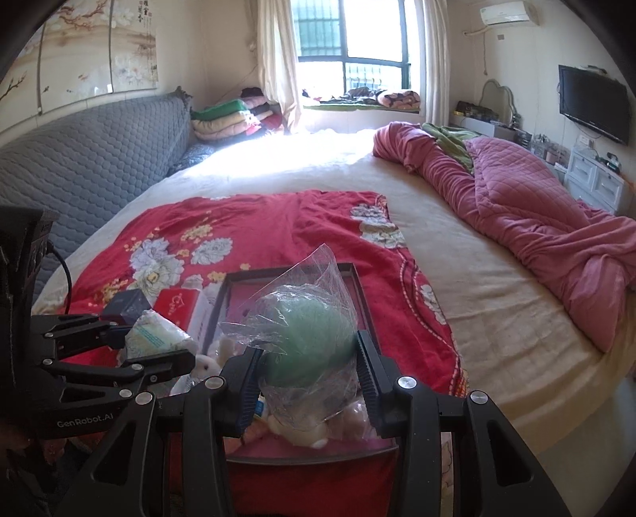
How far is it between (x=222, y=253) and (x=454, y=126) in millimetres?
3144

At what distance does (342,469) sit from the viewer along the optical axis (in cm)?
19.6

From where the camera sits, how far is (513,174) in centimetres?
52.7

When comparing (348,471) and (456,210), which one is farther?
(456,210)

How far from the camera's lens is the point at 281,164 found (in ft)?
3.42

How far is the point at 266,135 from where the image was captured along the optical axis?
180.5 cm

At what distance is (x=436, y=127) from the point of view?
96.1 centimetres

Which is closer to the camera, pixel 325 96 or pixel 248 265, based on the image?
pixel 248 265

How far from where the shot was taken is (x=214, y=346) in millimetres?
311

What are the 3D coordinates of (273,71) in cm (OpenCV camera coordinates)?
(-42.6, -213.0, 194.1)

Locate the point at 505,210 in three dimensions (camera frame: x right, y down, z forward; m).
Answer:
(0.495, -0.160, 0.477)

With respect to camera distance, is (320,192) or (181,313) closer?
(181,313)

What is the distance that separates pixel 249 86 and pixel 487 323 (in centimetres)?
297.3

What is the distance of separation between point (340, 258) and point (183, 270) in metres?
0.34

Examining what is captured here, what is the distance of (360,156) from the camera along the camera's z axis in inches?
43.52

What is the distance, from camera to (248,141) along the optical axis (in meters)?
1.64

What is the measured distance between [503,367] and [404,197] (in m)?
0.58

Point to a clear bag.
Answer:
(314, 346)
